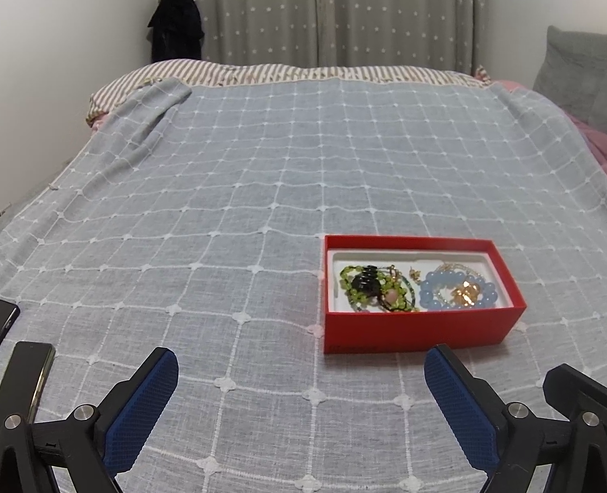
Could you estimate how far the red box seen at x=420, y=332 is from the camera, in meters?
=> Roughly 0.218 meters from the viewpoint.
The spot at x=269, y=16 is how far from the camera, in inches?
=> I'd say 71.9 inches.
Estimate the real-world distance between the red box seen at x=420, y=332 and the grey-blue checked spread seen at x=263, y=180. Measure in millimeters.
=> About 382 millimeters, straight-line.
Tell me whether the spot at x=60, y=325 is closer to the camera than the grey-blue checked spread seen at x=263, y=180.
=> yes
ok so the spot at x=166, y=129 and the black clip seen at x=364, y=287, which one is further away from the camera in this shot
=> The spot at x=166, y=129 is deeper.
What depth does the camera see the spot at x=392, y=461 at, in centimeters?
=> Its depth is about 16.1 centimeters.
